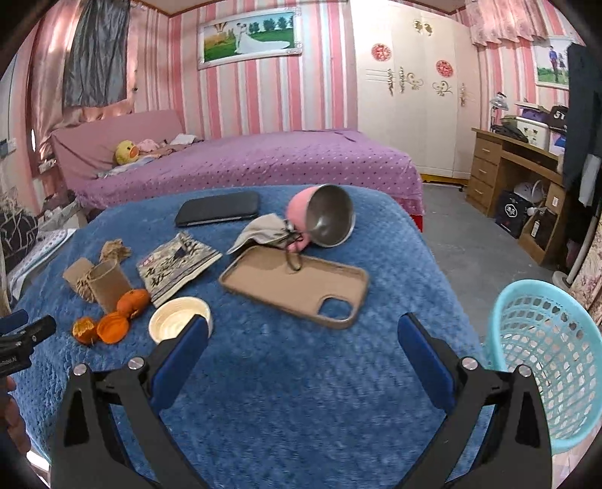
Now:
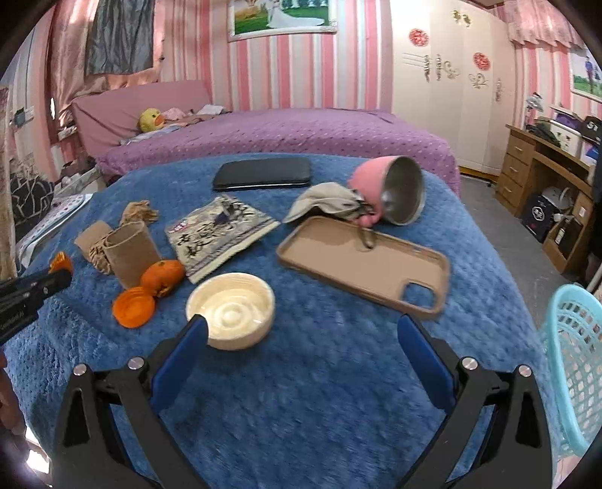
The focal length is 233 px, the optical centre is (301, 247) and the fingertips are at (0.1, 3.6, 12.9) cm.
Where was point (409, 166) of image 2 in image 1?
[336, 193]
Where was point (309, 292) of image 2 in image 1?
[242, 310]
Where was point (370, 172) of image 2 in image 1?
[298, 203]
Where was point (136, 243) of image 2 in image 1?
[111, 277]
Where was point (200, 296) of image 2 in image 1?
[159, 317]
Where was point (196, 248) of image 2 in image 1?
[158, 279]
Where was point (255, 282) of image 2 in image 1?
[198, 303]
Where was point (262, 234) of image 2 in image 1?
[208, 265]
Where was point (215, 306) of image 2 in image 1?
[171, 324]
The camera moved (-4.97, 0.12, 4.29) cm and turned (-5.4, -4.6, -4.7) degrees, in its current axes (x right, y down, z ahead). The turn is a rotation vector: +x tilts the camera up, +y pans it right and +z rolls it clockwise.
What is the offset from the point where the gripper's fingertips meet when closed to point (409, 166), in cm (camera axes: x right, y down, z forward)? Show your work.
Same point in image 1: (336, 193)
Lens distortion: too large to triangulate
Depth by eye ≈ 23.3 cm
Right of the camera ≈ 12.4 cm
Down from the camera ≈ -9.2 cm
From the fingertips = (right, down, depth) − fingertips = (12.4, -9.2, 23.3) − (0.1, 3.6, 12.9) = (12.3, -12.8, 10.4) cm
If I closed now, would that point be between the fingertips? no
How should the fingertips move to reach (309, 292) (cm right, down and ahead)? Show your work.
Same point in image 1: (242, 310)
Lens distortion: too large to triangulate
Depth by eye ≈ 17.7 cm
Right of the camera = (x − centre x) × depth ÷ focal length = (309 − 301) × 17.7 ÷ 233 = 0.6 cm
Down from the camera = (y − centre y) × depth ÷ focal length = (292 − 247) × 17.7 ÷ 233 = 3.4 cm
From the fingertips = (right, down, depth) − fingertips = (0.6, 3.4, 17.7) − (0.1, 3.6, 12.9) = (0.5, -0.2, 4.8) cm
If I closed now, would that point be between the fingertips? no
